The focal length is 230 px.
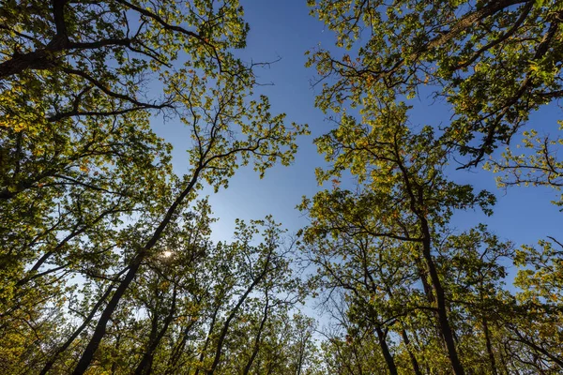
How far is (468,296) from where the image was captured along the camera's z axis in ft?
28.1

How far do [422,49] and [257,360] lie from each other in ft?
98.5

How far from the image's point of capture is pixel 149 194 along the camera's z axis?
12414 mm

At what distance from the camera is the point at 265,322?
805 inches

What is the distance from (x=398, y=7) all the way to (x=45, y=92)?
35.9ft

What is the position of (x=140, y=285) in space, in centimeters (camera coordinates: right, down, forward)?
(-812, 564, 1316)

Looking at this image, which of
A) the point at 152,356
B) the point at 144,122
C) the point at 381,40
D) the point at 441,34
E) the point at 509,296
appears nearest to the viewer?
the point at 441,34

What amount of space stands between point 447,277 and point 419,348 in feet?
31.7

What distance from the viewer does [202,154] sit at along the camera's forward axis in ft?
45.0

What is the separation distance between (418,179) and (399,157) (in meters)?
1.89

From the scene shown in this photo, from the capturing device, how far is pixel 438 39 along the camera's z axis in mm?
5422

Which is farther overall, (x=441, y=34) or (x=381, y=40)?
(x=381, y=40)

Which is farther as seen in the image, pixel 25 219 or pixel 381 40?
pixel 25 219

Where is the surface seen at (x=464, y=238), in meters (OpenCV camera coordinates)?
(11.04, 3.09, 13.84)

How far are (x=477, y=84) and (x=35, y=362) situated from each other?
18.9 meters

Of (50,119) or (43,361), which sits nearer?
(50,119)

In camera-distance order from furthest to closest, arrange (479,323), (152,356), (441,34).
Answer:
1. (152,356)
2. (479,323)
3. (441,34)

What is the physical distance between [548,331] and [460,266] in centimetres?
751

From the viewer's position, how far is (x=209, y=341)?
17.0 m

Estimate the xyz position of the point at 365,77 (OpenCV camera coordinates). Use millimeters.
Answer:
(2875, -3775, 7836)

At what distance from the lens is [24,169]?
7348 millimetres

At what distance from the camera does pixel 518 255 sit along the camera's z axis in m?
12.0

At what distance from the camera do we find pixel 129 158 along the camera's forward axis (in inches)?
432
